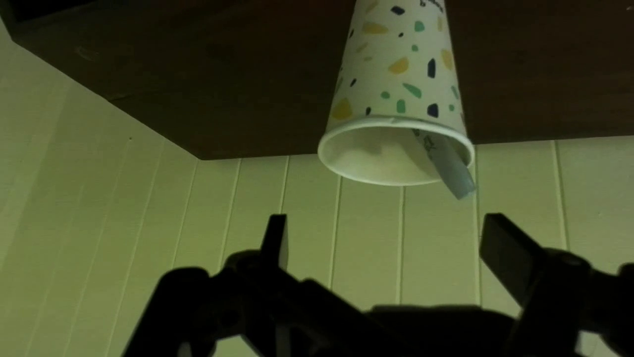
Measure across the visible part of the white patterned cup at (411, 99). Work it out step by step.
Physical size ~ 7.1 cm
Edges: (333, 99), (461, 99)
Size in pixels = 461 - 333 = 128 px
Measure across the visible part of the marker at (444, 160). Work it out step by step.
Physical size ~ 1.4 cm
Edges: (434, 166), (456, 153)
Size in pixels = sqrt((456 - 434)**2 + (166 - 153)**2) = 26 px
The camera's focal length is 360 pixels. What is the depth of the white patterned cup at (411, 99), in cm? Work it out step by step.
Depth = focal length * physical size / size in pixels = 360 * 7.1 / 128 = 20.0 cm
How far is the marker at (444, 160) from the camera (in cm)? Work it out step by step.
Depth = focal length * physical size / size in pixels = 360 * 1.4 / 26 = 19.4 cm
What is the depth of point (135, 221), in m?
0.603
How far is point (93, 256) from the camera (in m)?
0.612
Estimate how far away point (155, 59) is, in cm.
33.2
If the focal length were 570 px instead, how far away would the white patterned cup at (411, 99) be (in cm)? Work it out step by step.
Depth = focal length * physical size / size in pixels = 570 * 7.1 / 128 = 31.6 cm
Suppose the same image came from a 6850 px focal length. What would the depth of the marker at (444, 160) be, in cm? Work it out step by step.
Depth = focal length * physical size / size in pixels = 6850 * 1.4 / 26 = 368.8 cm
